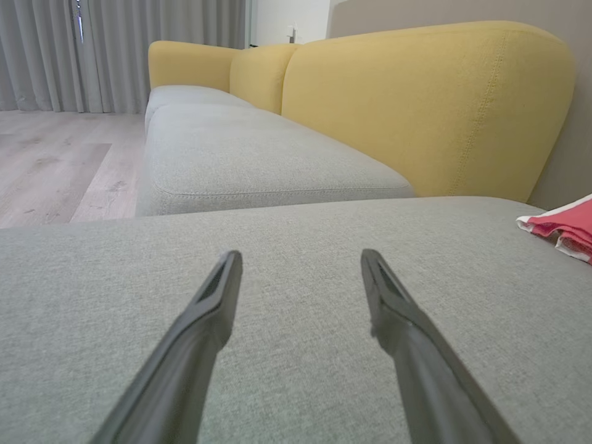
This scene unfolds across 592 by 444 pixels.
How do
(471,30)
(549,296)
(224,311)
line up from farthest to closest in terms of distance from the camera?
(471,30) > (549,296) > (224,311)

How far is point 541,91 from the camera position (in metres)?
0.595

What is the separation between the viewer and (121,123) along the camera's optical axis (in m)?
2.634

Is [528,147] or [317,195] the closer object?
[317,195]

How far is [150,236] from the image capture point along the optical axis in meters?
0.254

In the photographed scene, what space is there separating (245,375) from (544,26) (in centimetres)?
103.5

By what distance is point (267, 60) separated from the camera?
5.450 feet

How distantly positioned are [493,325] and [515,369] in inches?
1.31

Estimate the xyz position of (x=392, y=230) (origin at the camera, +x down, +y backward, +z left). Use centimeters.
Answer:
(0.9, -30.1, -9.7)

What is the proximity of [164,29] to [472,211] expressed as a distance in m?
3.496

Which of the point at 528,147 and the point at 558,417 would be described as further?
the point at 528,147

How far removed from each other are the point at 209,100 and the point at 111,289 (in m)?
1.456

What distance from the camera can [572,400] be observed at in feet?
0.466

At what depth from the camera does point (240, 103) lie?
5.319 ft

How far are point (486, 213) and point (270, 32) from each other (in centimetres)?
264.8

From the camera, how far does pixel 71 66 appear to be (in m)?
2.768

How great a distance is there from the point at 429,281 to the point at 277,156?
0.447m

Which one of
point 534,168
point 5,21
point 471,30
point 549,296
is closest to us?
point 549,296

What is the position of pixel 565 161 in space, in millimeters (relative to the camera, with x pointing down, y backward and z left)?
(-144, -694, -643)

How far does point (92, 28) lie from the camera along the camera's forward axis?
8.955ft

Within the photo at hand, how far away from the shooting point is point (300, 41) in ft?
6.554

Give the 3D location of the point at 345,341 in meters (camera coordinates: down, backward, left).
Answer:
(0.065, -0.161, -0.027)

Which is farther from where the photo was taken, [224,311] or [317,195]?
[317,195]
